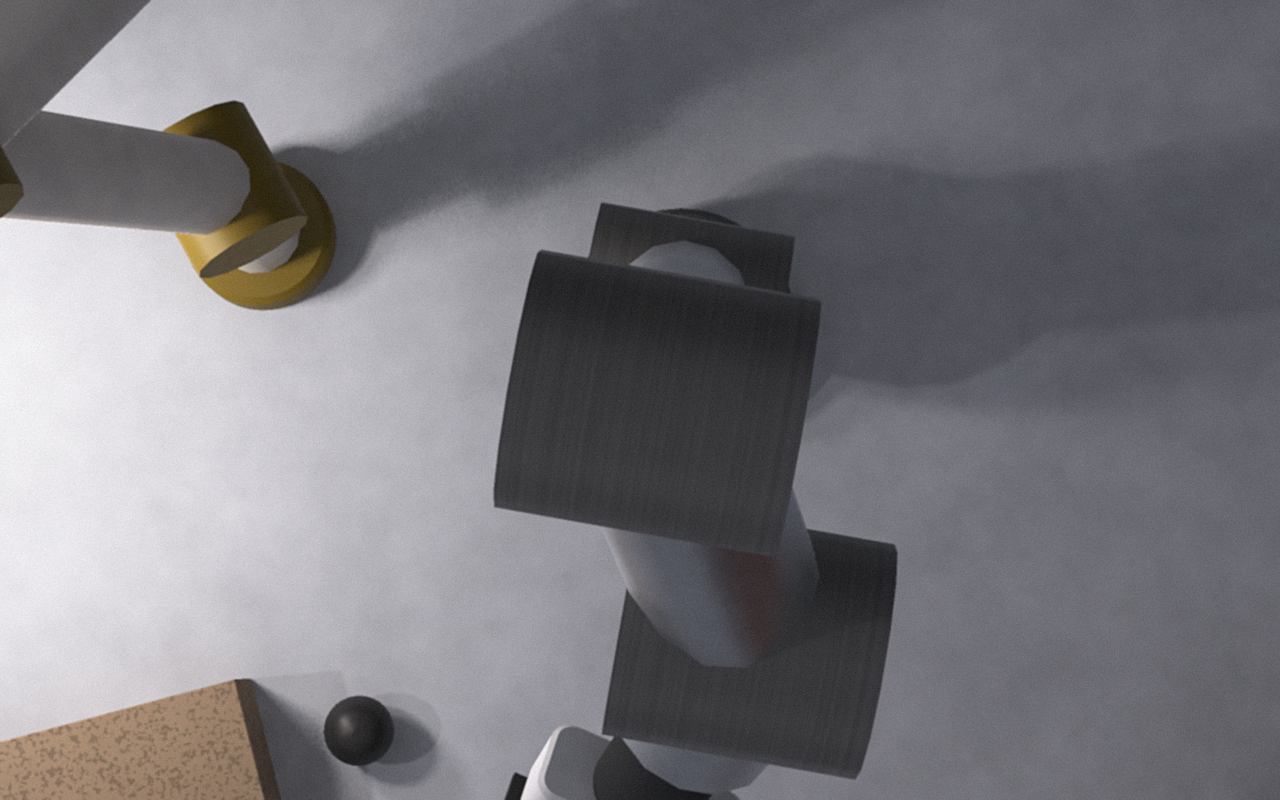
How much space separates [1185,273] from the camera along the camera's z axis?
1.704 metres

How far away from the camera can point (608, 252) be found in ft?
5.114

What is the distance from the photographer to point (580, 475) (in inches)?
41.88

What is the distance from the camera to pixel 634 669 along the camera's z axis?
1175 millimetres

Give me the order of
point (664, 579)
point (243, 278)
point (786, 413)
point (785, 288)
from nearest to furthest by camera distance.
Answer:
point (786, 413), point (664, 579), point (785, 288), point (243, 278)

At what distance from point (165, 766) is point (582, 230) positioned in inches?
16.42

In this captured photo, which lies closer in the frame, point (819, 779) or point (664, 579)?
point (664, 579)

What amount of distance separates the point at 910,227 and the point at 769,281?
0.599 feet

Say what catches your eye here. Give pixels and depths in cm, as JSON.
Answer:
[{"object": "ball", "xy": [359, 730], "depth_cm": 163.4}]

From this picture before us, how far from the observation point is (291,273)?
1.669 meters

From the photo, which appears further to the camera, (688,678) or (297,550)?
(297,550)

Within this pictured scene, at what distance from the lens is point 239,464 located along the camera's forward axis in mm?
1692

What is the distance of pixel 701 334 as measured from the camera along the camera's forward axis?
3.479 ft

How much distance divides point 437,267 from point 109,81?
9.42 inches

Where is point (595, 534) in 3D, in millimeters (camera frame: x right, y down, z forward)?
(-28, 84, 1688)

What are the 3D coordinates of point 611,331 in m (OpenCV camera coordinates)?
(-0.011, -0.027, 1.058)

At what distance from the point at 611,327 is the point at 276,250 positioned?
1.981ft

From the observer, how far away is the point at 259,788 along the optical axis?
1606mm
